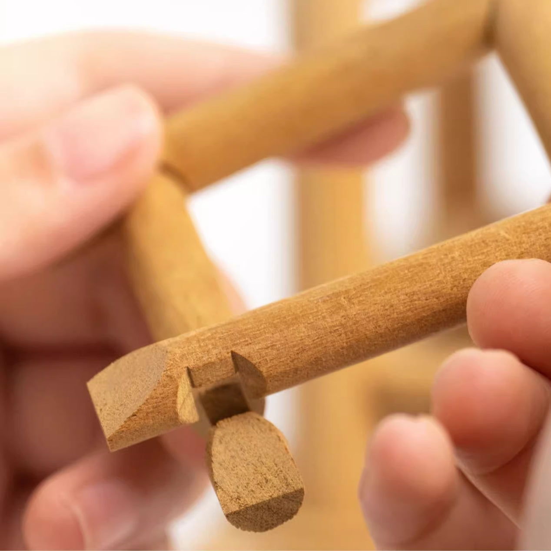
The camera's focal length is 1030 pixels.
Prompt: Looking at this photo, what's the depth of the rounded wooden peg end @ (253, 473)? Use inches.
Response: 5.4 inches

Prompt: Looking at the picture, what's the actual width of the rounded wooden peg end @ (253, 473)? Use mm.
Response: 11 millimetres

